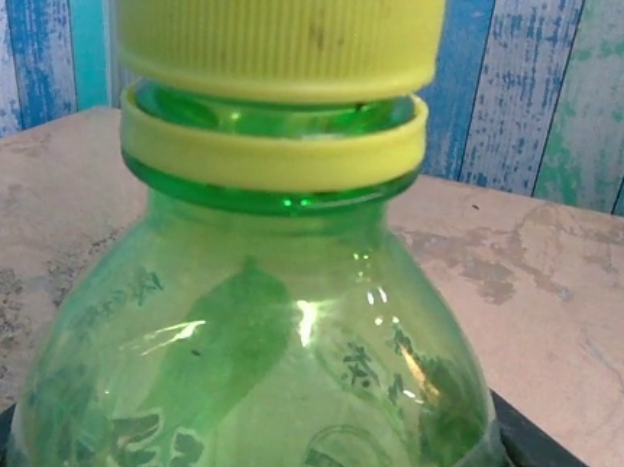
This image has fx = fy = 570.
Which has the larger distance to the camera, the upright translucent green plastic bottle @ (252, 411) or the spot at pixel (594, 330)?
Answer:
spot at pixel (594, 330)
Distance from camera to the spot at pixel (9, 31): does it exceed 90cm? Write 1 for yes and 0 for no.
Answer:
0
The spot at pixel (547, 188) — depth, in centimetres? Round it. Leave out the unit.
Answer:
65
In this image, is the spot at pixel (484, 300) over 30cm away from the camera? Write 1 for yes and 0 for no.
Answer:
1
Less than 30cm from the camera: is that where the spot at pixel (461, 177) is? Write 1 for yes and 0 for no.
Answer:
0
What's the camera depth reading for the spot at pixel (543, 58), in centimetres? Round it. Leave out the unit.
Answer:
60
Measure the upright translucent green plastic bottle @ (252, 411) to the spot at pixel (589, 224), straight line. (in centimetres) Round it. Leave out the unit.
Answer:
56
